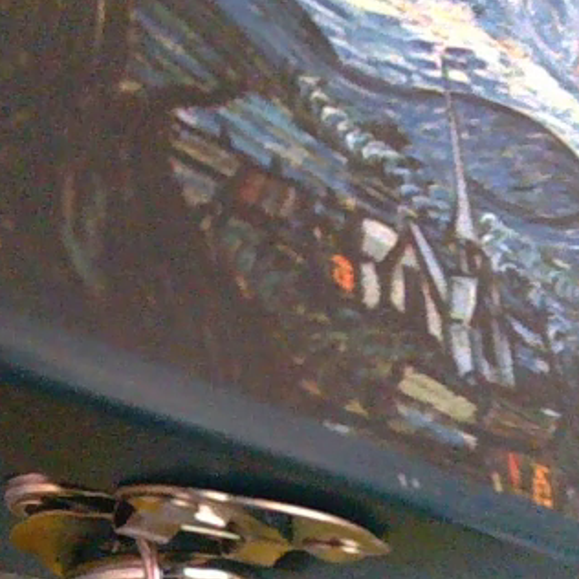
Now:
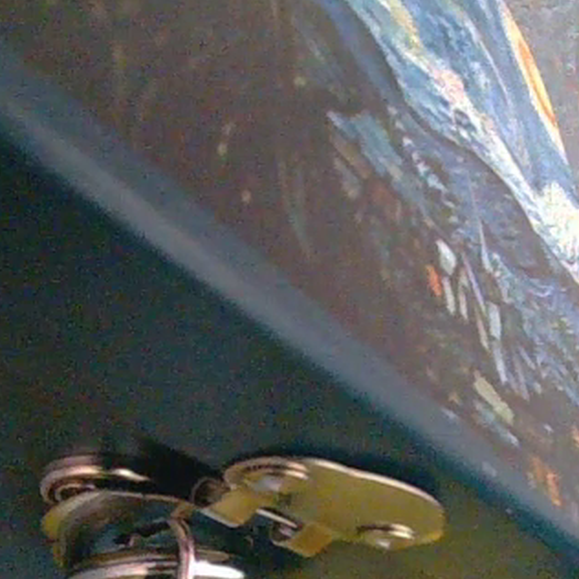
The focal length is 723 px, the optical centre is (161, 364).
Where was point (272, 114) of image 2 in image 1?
moved
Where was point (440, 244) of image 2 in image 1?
moved
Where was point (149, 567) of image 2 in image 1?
moved
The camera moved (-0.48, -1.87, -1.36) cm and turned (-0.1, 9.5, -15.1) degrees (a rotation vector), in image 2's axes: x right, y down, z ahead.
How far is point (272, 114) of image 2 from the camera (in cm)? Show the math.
Match in image 1: it moved, so can't triangulate
Depth by eye ≈ 6.2 cm
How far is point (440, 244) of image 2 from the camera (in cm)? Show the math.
Match in image 1: it moved, so can't triangulate
Depth by eye ≈ 7.9 cm
